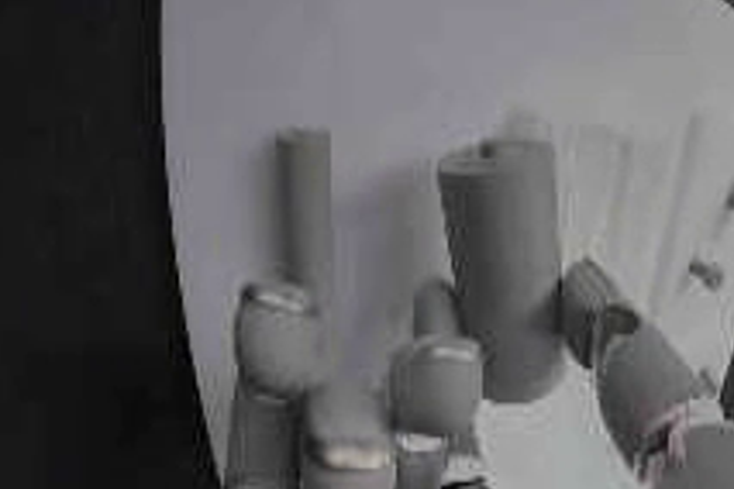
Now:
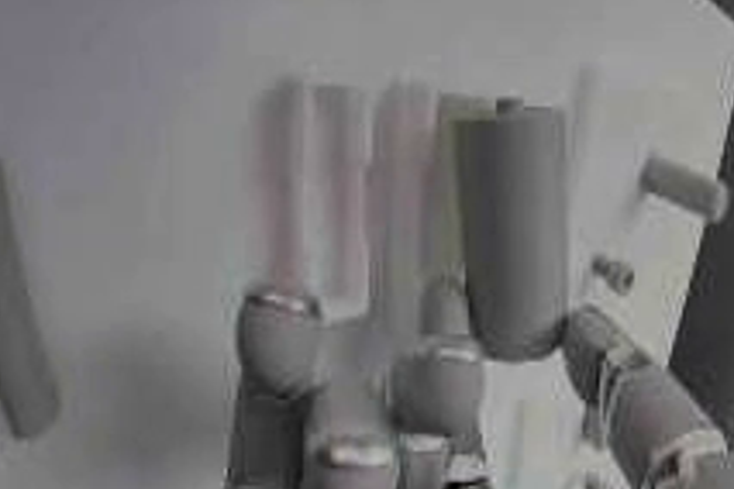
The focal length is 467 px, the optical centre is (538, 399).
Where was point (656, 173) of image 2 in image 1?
out of view
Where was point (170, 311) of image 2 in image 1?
[395, 295]
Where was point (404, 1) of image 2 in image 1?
[573, 64]
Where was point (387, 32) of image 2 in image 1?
[561, 88]
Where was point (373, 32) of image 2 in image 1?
[552, 88]
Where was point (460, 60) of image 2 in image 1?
[606, 108]
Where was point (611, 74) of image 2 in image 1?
[705, 112]
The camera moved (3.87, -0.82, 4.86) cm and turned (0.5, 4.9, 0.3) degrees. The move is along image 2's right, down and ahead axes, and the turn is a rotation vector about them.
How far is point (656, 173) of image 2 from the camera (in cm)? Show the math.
Same point in image 1: out of view, so can't triangulate
Depth by eye ≈ 22.0 cm
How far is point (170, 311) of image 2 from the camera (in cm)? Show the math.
Same point in image 1: (395, 295)
Lens distortion: too large to triangulate
Depth by eye ≈ 10.5 cm
